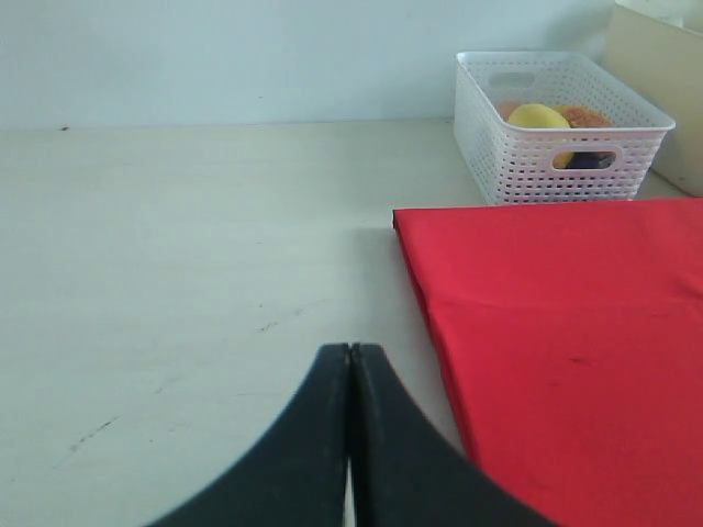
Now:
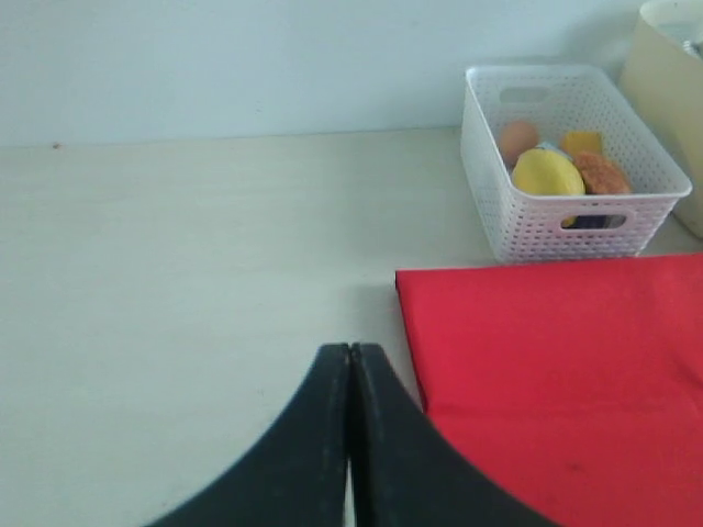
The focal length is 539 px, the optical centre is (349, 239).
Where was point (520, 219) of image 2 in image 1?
[513, 157]
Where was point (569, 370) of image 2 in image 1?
[569, 285]
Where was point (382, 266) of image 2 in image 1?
[380, 215]
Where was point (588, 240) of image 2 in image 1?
[580, 183]
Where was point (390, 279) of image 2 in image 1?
[388, 223]
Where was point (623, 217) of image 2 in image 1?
[612, 155]
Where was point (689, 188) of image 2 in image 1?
[673, 124]
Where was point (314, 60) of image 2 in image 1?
[315, 46]
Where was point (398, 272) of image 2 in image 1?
[395, 211]
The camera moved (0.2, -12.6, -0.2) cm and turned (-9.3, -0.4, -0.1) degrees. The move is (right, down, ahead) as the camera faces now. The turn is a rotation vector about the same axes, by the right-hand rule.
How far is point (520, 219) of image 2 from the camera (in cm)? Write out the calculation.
In image 1: (513, 157)
Lens distortion: small
With the camera's turn undone = (513, 157) rotated by (9.3, 0.4, 0.1) degrees = (524, 64)
Shift in y = 64 - 219 = -155 px
Pixels from centre = 64 - 239 = -175 px
Depth = (focal length · move down - pixels from centre · move ahead) / shift = (539 · (-12.6) - (-175) · (-0.2)) / (-155) = (-6791.4 - 35) / (-155) = -6826.4 / (-155) = 44.0 cm
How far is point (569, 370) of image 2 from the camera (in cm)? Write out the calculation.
In image 1: (569, 285)
Lens distortion: small
With the camera's turn undone = (569, 285) rotated by (9.3, 0.4, 0.1) degrees = (573, 198)
Shift in y = 198 - 370 = -172 px
Pixels from centre = 198 - 239 = -41 px
Depth = (focal length · move down - pixels from centre · move ahead) / shift = (539 · (-12.6) - (-41) · (-0.2)) / (-172) = (-6791.4 - 8.2) / (-172) = -6799.6 / (-172) = 39.5 cm
